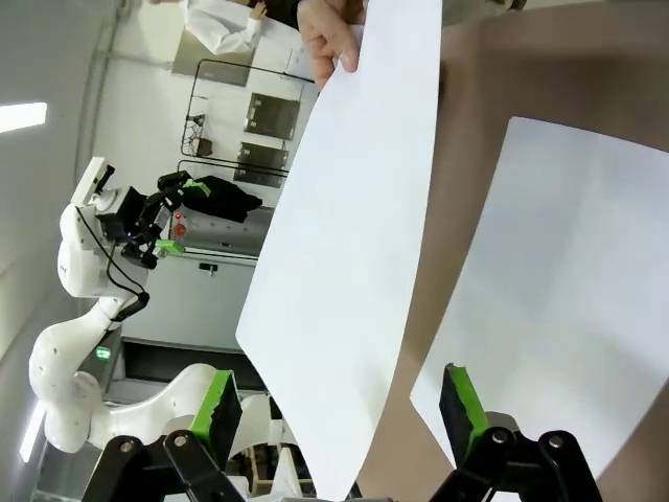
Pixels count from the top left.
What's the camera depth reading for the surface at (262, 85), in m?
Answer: About 3.54 m.
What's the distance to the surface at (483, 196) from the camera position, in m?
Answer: About 0.32 m.
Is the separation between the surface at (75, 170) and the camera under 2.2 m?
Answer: No.
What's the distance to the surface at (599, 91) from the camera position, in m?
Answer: About 0.20 m.
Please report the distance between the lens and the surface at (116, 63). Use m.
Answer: About 3.14 m.
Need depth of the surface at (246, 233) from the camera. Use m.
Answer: About 4.15 m.
